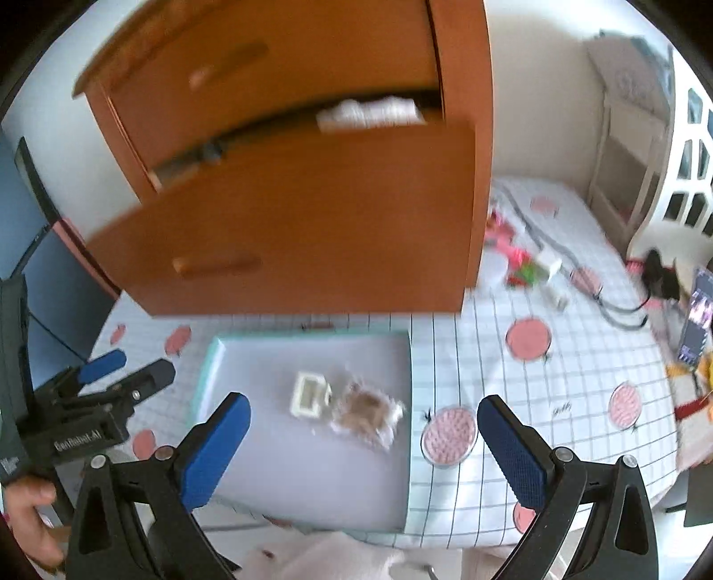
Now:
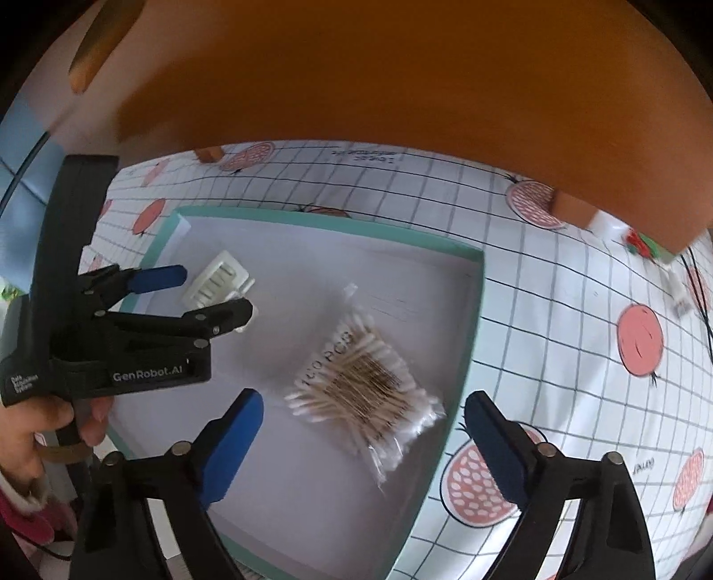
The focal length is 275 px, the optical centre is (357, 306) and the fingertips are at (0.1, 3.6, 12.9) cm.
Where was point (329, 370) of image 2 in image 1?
[347, 405]
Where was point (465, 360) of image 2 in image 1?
[410, 383]
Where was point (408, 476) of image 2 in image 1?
[399, 446]
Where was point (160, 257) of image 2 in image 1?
[210, 368]
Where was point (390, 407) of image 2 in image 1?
[380, 412]
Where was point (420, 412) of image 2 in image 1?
[396, 413]
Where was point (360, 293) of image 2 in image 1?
[352, 365]
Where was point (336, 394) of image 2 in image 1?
[354, 415]
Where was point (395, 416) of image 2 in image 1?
[384, 417]
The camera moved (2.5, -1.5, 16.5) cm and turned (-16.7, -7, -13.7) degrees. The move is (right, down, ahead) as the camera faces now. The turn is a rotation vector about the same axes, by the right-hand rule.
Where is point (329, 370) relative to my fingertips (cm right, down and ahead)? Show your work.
Same point in image 1: (347, 405)
Lens distortion: too large to triangulate
Estimated depth ≈ 16.5 cm
Right of the camera = (x - centre x) · depth / focal length = (329 - 357) · 16.5 / 275 = -1.7 cm
Down from the camera = (y - centre y) · depth / focal length = (370 - 306) · 16.5 / 275 = 3.8 cm
Offset = (right, down, depth) - fingertips = (-1.7, 3.8, 16.5) - (0.1, 3.6, 12.9) = (-1.8, 0.2, 3.6) cm
Between the fingers? no
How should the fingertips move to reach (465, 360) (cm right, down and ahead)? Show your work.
Same point in image 1: (410, 383)
Lens distortion: too large to triangulate
Estimated depth ≈ 15.6 cm
Right of the camera ≈ 6.6 cm
Down from the camera ≈ 3.3 cm
Offset = (right, down, depth) - fingertips = (6.6, 3.3, 15.6) - (0.1, 3.6, 12.9) = (6.5, -0.3, 2.7) cm
Between the fingers? no
